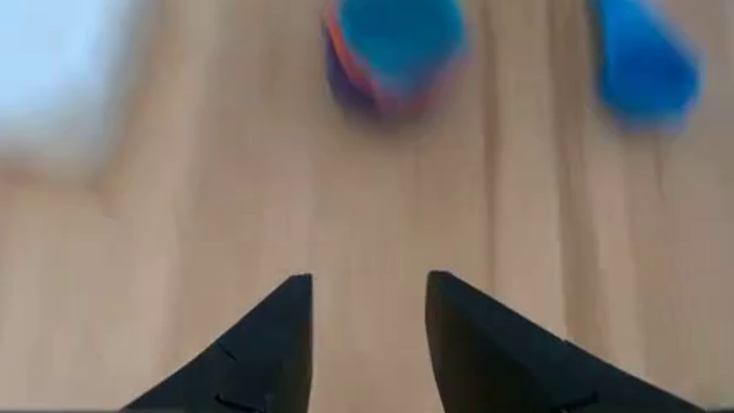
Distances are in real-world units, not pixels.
### need distance the spot at pixel x=464, y=170 to the spot at pixel x=583, y=62
12.6 cm

### If you measured straight from the spot at pixel x=452, y=190 to the spot at pixel x=115, y=146 with a ruler, what would you get?
21.5 cm

### Let me know the depth of the spot at pixel x=452, y=190.
35.2 cm

### Which one is closer up, the spot at pixel x=162, y=299 or the spot at pixel x=210, y=37?
The spot at pixel x=162, y=299

### How far back from the lens is the spot at pixel x=583, y=62?
39.6 cm

### How distant is the spot at pixel x=162, y=299 from the spot at pixel x=603, y=113?
31.4 cm

